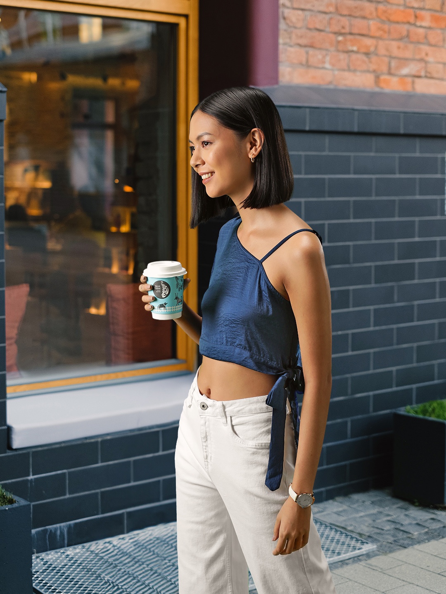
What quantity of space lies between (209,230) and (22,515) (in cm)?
213

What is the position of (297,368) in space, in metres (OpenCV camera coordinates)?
(0.21, 0.20, 2.14)

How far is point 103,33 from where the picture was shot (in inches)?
174

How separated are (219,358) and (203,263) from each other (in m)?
2.49

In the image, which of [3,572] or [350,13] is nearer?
[3,572]

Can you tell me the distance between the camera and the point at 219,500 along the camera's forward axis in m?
2.22

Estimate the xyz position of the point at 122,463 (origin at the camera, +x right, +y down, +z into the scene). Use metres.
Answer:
(-0.53, 0.88, 4.01)

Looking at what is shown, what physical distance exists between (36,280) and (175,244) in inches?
34.8

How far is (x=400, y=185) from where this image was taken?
4.81m

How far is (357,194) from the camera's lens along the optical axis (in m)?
4.63

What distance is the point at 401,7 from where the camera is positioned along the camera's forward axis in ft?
15.9

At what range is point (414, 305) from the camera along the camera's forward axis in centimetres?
493

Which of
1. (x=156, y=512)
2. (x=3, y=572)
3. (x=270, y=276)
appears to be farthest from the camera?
(x=156, y=512)

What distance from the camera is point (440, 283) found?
5051mm

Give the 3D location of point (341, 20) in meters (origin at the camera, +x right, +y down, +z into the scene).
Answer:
(0.72, -1.67, 4.60)

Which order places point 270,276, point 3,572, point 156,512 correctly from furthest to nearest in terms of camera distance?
point 156,512, point 3,572, point 270,276

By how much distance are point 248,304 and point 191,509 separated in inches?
25.5

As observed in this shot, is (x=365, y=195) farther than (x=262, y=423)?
Yes

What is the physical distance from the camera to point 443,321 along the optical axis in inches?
200

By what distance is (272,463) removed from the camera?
203 centimetres

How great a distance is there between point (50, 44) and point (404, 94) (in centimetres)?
222

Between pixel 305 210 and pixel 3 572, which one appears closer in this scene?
pixel 3 572

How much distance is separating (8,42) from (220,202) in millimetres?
2310
